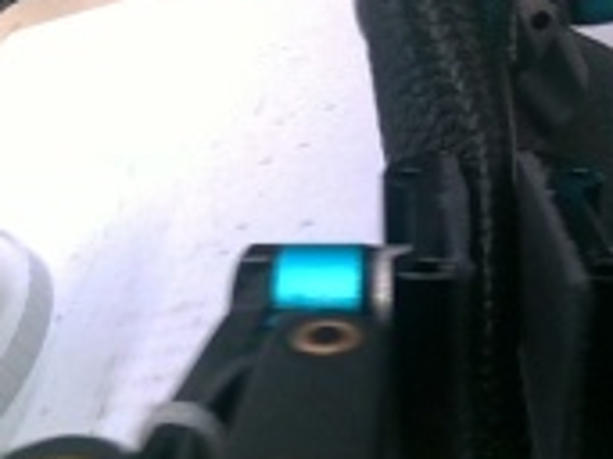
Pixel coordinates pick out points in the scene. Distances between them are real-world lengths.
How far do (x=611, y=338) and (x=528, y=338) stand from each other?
17mm

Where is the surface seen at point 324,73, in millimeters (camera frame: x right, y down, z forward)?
(10, -82, 408)

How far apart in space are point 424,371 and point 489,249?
26mm

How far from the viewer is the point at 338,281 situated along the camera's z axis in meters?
0.090

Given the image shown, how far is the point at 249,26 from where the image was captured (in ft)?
1.578

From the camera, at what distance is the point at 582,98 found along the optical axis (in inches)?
5.77

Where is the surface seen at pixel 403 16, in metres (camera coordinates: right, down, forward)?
(0.016, -0.036, 0.128)

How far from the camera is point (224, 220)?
1.161 feet

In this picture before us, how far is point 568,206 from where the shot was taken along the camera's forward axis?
0.093 m

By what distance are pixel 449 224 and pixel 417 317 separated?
0.015 meters

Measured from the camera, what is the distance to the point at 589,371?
0.079 meters

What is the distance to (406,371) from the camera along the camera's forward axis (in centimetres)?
8.5

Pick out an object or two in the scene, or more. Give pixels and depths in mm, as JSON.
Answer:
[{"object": "wallet", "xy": [460, 105], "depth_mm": 117}]

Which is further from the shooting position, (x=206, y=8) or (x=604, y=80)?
(x=206, y=8)

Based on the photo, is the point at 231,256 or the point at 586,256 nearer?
the point at 586,256

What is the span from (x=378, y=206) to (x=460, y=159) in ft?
0.679

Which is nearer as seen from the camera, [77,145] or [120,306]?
[120,306]

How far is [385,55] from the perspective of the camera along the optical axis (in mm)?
130
